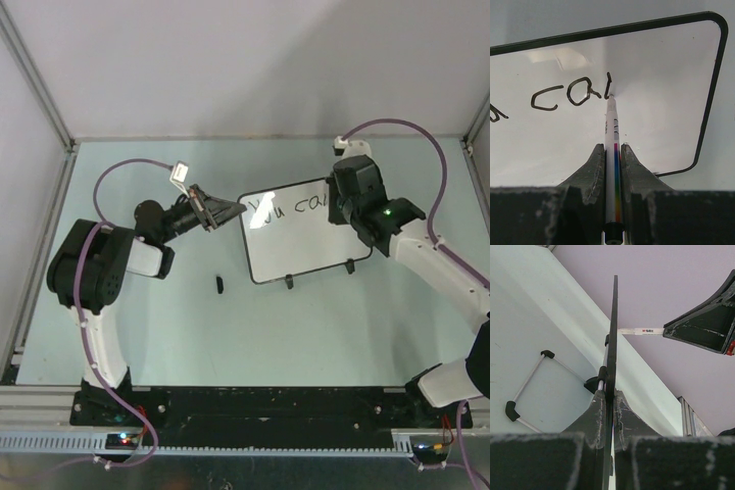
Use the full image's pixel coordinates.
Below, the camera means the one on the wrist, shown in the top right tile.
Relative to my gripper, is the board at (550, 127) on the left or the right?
Looks like left.

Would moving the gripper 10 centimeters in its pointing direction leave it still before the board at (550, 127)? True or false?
false

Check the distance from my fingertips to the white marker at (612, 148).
That's about 1.6 centimeters.

